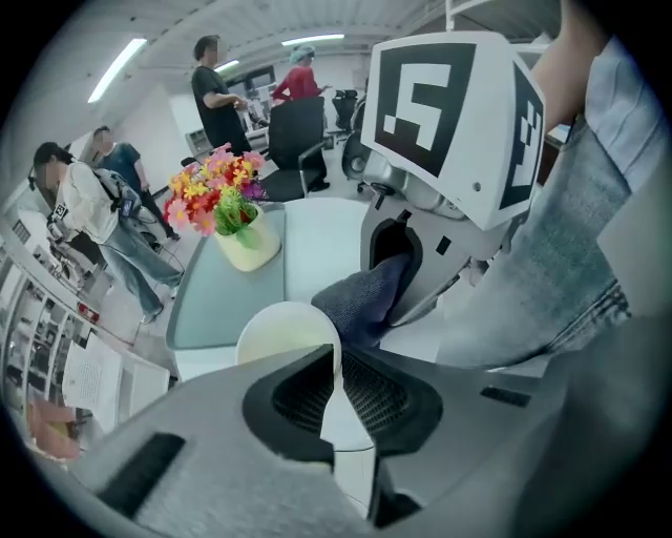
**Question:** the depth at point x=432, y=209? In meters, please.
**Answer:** Around 0.074 meters.

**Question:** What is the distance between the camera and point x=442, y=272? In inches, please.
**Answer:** Its depth is about 3.4 inches.

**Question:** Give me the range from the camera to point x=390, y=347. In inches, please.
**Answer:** I'd estimate 6.9 inches.

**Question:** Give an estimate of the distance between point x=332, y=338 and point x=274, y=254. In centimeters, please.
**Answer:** That's roughly 20.1 centimeters.

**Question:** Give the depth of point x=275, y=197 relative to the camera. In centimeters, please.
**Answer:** Around 86.8 centimeters.

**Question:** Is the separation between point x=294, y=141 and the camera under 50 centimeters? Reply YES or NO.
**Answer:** NO

